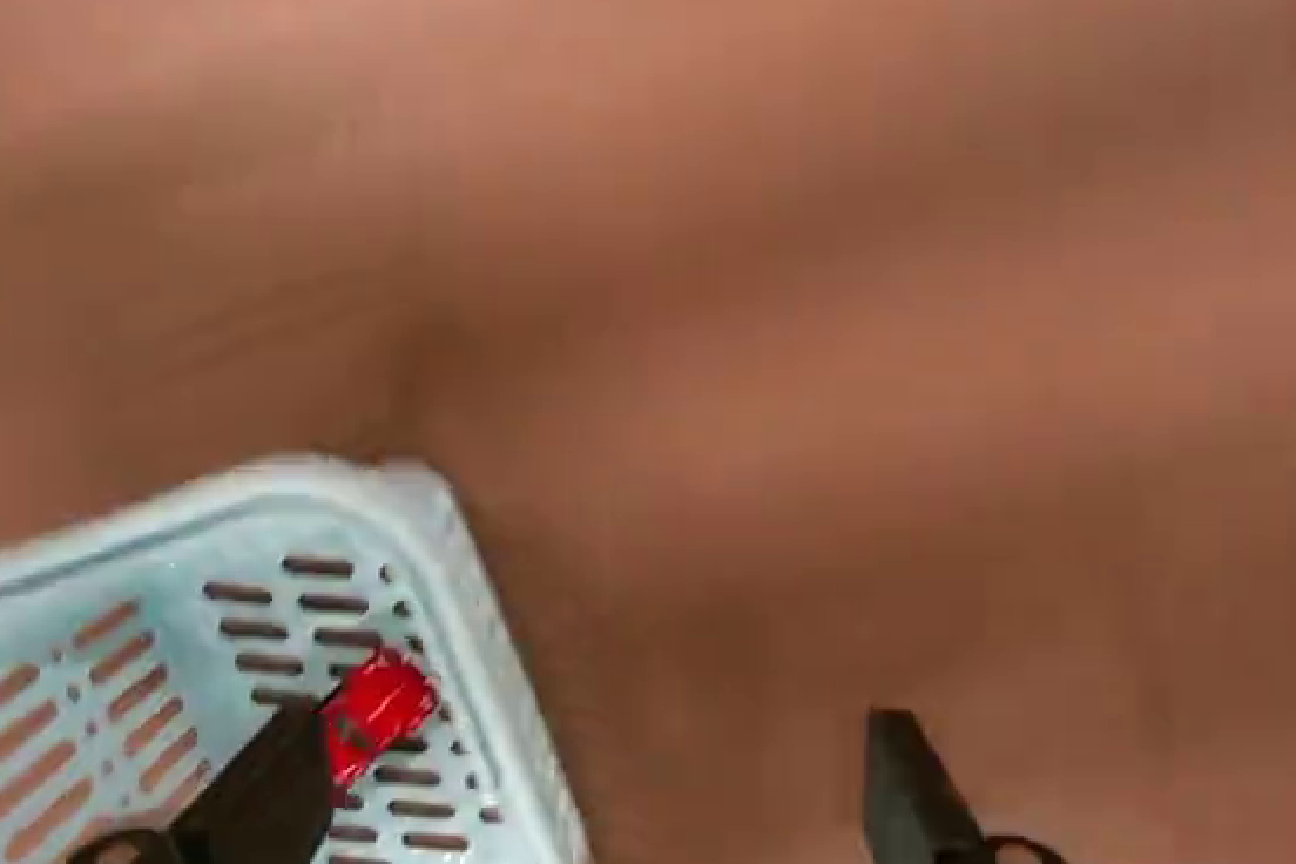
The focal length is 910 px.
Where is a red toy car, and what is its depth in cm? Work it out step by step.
Position in the image: (383, 700)
Opposite edges: (344, 686), (391, 740)
Size in pixels = √((391 - 344)² + (740 - 686)²) = 72 px
Physical size ≈ 3.8 cm
Distance = focal length × physical size / size in pixels = 910 × 3.8 / 72 = 48.0 cm
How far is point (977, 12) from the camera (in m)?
0.453
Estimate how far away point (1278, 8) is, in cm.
45.7
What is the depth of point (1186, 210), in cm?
47.1
